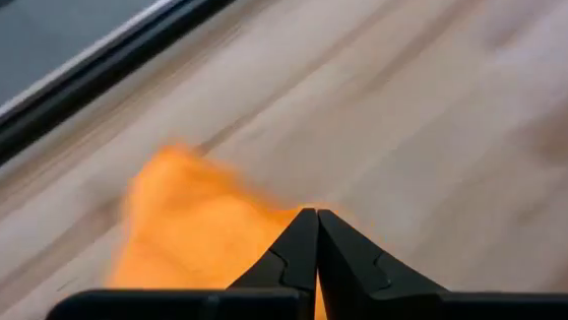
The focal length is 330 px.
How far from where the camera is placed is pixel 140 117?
0.840 ft

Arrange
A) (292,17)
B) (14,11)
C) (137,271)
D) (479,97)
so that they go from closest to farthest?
(137,271), (479,97), (292,17), (14,11)

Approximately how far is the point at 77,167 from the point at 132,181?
0.044m

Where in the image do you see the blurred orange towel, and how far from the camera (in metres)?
[193, 221], 0.208 metres

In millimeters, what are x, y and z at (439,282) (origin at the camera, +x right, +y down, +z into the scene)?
(105, 83, 216)

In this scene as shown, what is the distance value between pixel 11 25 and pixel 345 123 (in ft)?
5.306

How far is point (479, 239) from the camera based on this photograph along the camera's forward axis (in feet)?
0.729

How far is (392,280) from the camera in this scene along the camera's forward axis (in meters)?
0.060

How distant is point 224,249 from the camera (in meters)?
0.201

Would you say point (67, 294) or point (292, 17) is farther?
point (292, 17)

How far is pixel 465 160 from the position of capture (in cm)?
23.8

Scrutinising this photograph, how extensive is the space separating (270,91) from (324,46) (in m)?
0.059

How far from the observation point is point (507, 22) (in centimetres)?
26.9

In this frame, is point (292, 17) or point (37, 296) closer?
point (37, 296)

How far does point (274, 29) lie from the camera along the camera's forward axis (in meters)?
0.274

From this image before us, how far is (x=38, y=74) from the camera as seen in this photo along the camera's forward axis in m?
1.249

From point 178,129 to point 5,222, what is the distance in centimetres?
13.9

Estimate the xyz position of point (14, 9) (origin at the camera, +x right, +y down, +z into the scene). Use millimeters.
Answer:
(-1068, -596, 1335)
